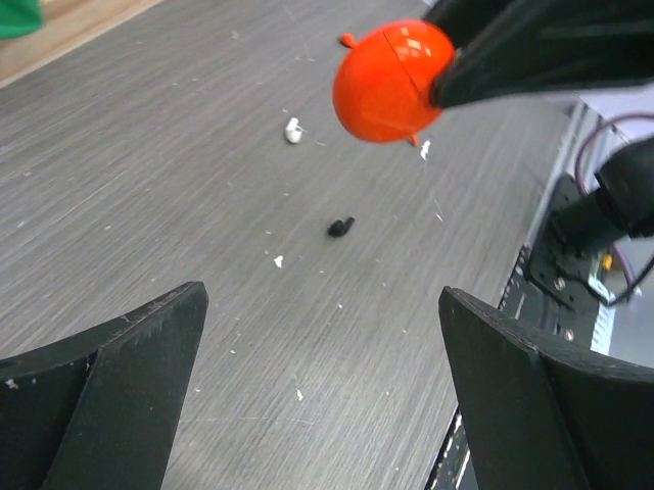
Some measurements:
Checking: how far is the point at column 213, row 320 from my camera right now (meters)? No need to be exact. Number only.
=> 0.29
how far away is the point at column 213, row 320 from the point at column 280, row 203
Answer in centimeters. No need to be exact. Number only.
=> 12
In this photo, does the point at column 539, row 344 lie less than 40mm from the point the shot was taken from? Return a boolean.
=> False
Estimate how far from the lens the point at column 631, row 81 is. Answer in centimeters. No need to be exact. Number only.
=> 14
